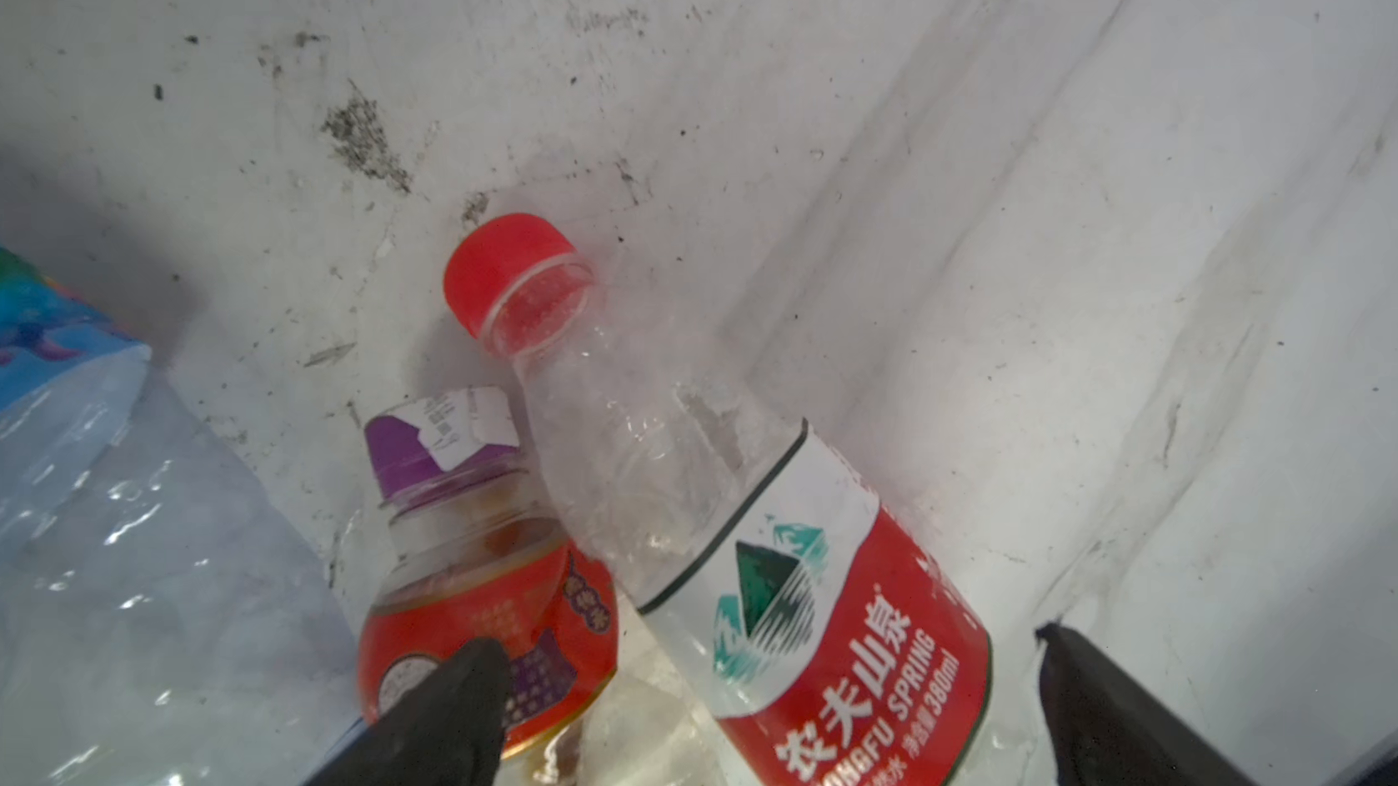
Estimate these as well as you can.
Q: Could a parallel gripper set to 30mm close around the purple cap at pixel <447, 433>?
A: yes
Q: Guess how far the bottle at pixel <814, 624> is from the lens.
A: Roughly 113mm.
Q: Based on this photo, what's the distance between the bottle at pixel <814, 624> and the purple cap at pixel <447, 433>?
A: roughly 92mm
